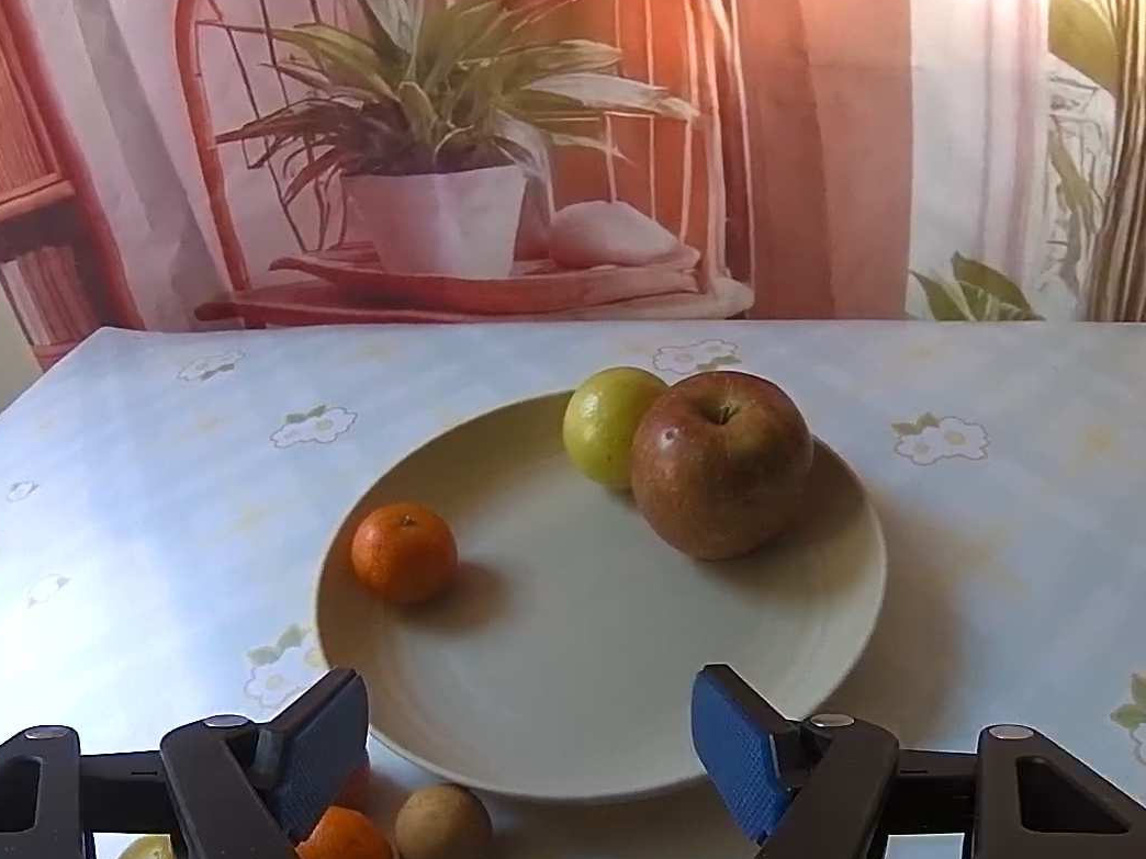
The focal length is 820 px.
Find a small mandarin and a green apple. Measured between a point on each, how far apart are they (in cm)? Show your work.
Small mandarin: pixel (405, 554), depth: about 28.5 cm
Green apple: pixel (608, 426), depth: about 30.9 cm
Difference across the image: about 8.7 cm
Depth difference = 30.9 - 28.5 = 2.4 cm
Distance = sqrt(difference across the image^2 + depth difference^2) = sqrt(8.7^2 + 2.4^2) = 9.0 cm
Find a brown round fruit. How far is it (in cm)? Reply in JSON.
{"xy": [444, 834], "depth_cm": 20.4}
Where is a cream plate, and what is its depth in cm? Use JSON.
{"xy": [600, 689], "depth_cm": 25.8}
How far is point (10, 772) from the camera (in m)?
0.072
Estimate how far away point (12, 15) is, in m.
0.504
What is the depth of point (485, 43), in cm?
46.8
